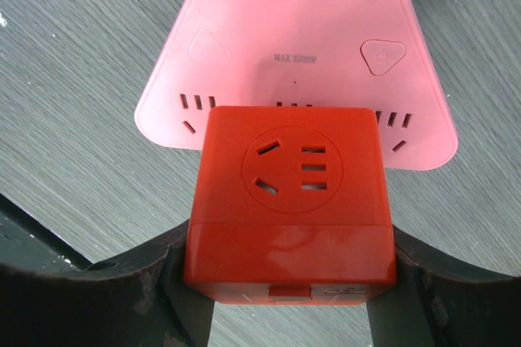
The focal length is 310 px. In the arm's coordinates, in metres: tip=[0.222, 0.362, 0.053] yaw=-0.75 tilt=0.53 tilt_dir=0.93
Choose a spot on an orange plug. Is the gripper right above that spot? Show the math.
Orange plug: at (290, 210)
Where the gripper would land: (291, 209)
Error right in the picture ~ 0.004 m
Error up in the picture ~ 0.025 m
Picture right, in the arm's axes = (cos(yaw), sin(yaw)) = (cos(-0.75), sin(-0.75)) = (0.732, -0.682)
Picture up, in the arm's axes = (-sin(yaw), cos(yaw)) = (0.682, 0.732)
Move = error right * picture right + error up * picture up = 0.004 * (0.732, -0.682) + 0.025 * (0.682, 0.732) = (0.020, 0.016) m
New position = tip + move = (0.222, 0.362) + (0.020, 0.016) = (0.242, 0.378) m
Distance to move = sqrt(0.020**2 + 0.016**2) = 0.026 m
Lined up (within 0.02 m)? 0.026 >= 0.02, so no
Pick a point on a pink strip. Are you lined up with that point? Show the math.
Pink strip: at (294, 65)
Where the gripper would land: (291, 209)
Error right in the picture ~ 0.002 m
Error up in the picture ~ 0.066 m
Picture right, in the arm's axes = (cos(yaw), sin(yaw)) = (cos(-0.75), sin(-0.75)) = (0.732, -0.682)
Picture up, in the arm's axes = (-sin(yaw), cos(yaw)) = (0.682, 0.732)
Move = error right * picture right + error up * picture up = 0.002 * (0.732, -0.682) + 0.066 * (0.682, 0.732) = (0.046, 0.047) m
New position = tip + move = (0.222, 0.362) + (0.046, 0.047) = (0.268, 0.409) m
Distance to move = sqrt(0.046**2 + 0.047**2) = 0.066 m
Lined up (within 0.02 m)? 0.066 >= 0.02, so no
